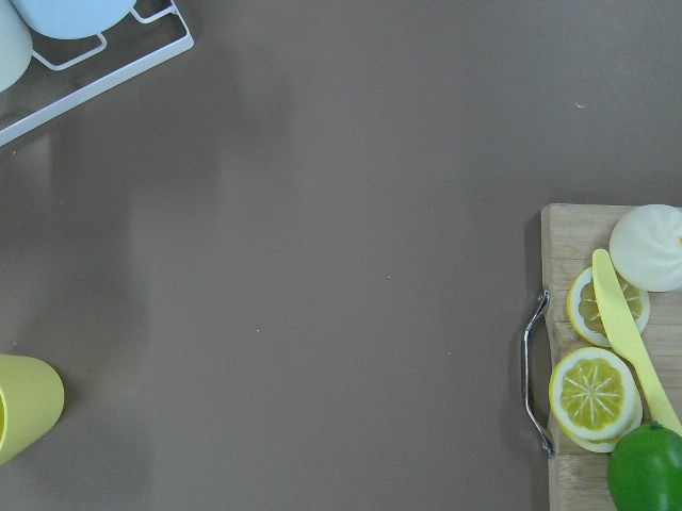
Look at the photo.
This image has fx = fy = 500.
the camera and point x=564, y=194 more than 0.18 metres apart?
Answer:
Yes.
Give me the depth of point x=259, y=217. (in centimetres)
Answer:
The camera is 35.9 centimetres from point x=259, y=217.
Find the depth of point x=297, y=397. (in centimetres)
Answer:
Point x=297, y=397 sits about 34.2 centimetres away.
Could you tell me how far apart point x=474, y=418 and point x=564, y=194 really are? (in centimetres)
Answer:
Around 17.8 centimetres.
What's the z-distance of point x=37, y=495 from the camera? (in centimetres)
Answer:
Point x=37, y=495 sits about 32.7 centimetres away.
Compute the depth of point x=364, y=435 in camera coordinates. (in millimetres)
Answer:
340 millimetres or so.
